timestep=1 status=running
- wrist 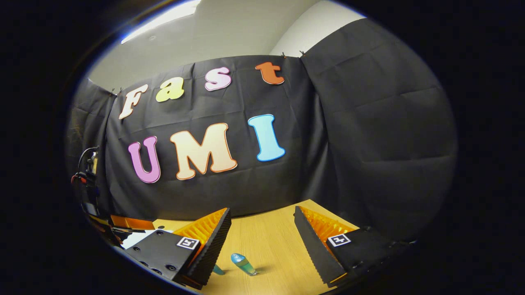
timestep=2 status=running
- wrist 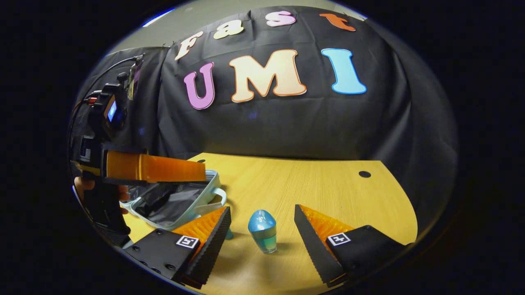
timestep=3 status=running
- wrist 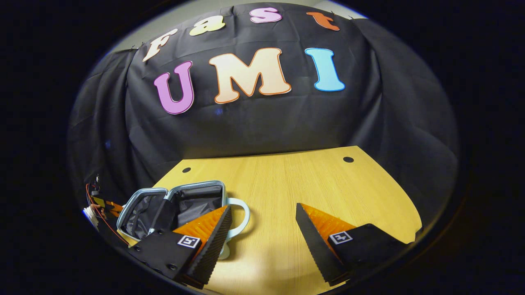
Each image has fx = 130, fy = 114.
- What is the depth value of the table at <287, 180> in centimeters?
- 50.2 cm
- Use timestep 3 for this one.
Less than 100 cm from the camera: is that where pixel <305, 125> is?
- yes
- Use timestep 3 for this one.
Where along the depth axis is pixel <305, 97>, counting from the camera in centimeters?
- 56.1 cm
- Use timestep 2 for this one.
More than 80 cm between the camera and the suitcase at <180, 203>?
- no
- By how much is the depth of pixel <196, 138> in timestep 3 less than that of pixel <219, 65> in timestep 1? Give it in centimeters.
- 14.0 cm
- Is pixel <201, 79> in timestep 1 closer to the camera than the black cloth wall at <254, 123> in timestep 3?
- no
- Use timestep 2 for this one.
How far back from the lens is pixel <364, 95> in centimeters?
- 41.8 cm
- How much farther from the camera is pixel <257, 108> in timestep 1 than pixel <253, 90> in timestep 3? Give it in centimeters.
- 24.9 cm
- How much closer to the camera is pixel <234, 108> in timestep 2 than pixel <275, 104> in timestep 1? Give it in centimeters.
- 18.2 cm
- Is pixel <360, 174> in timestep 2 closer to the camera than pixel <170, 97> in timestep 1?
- yes
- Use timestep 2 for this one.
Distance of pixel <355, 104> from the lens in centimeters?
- 45.2 cm
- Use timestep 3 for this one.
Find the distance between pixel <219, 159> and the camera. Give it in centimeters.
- 72.4 cm
